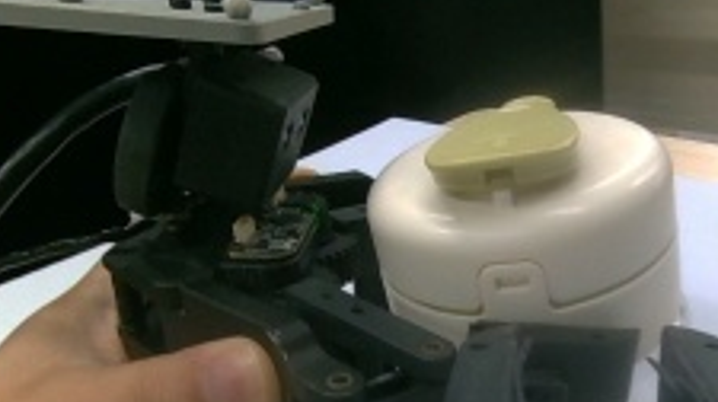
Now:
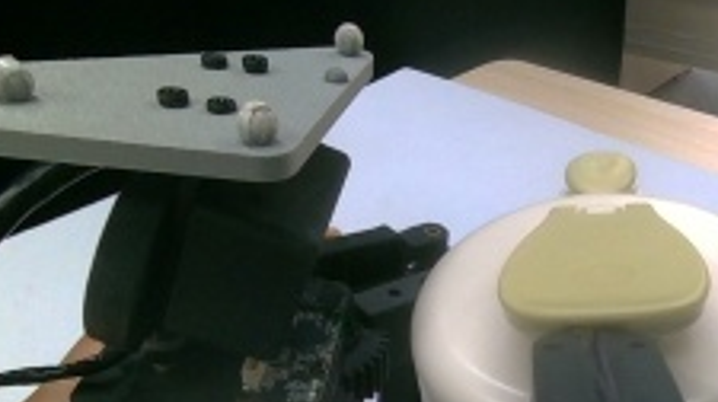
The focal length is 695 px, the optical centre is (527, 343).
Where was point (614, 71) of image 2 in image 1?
hidden
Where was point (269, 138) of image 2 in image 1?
[246, 14]
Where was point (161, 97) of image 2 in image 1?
[172, 3]
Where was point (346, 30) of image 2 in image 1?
out of view
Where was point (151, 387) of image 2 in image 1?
[167, 243]
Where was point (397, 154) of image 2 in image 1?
hidden
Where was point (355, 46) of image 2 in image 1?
out of view
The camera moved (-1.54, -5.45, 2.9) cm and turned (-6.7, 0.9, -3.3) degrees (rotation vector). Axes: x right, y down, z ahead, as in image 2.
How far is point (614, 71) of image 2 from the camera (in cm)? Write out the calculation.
In image 1: hidden, so can't triangulate
Depth by eye ≈ 124.4 cm
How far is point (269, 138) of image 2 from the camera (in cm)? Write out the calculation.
In image 1: (246, 14)
Lens distortion: small
Corrected for the turn = (246, 14) rotated by (6.7, -0.9, 3.3) degrees = (237, -112)
Disparity in y = -112 − 138 = -250 px
Pixels from centre = -112 − 343 = -455 px
Depth = (focal length × move down − pixels from centre × move ahead) ÷ disparity = (695 × (-5.45) − (-455) × 2.9) ÷ (-250) = (-3787.75 − (-1319.5)) ÷ (-250) = -2468.25 ÷ (-250) = 9.9 cm
